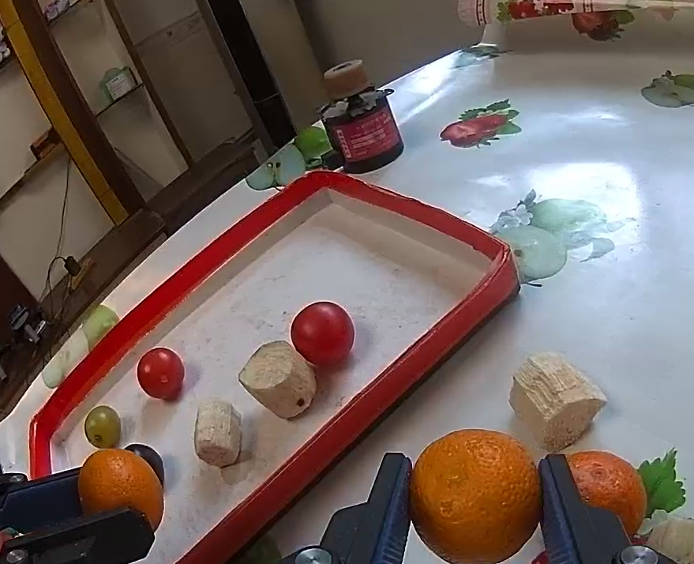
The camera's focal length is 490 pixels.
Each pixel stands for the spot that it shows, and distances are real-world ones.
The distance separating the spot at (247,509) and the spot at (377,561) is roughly 11.8 cm.
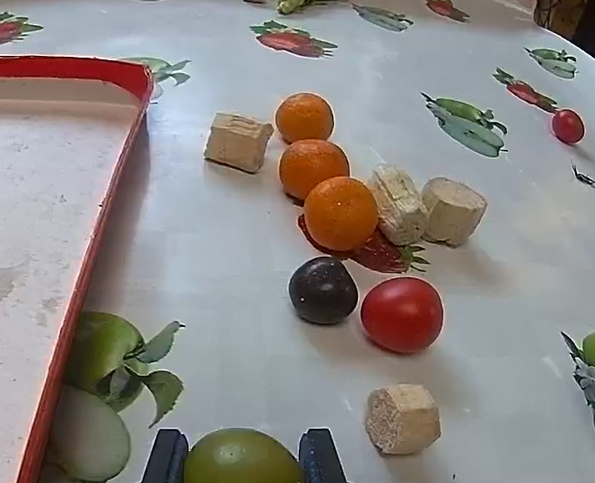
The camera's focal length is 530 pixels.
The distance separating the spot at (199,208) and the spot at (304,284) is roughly 7.9 cm.
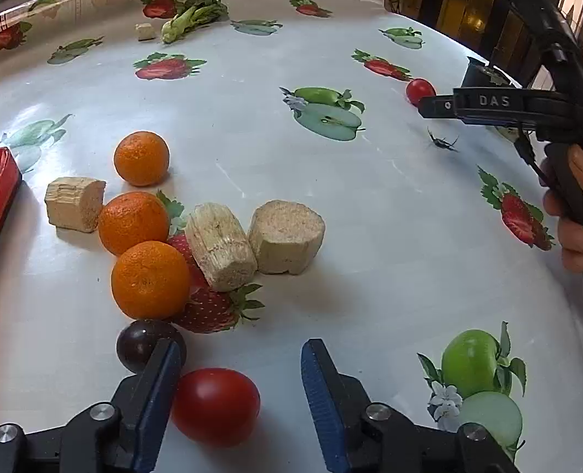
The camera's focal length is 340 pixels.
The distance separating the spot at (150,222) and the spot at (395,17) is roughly 67.5 cm.
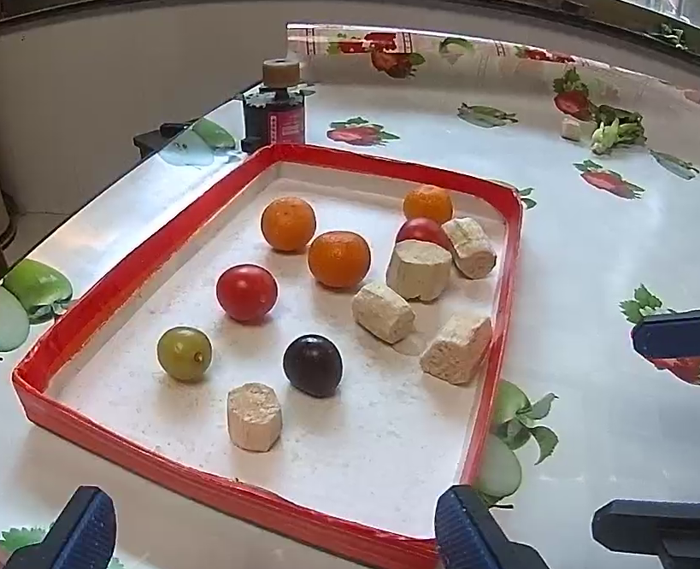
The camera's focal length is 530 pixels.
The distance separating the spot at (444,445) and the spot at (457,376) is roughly 3.9 cm.
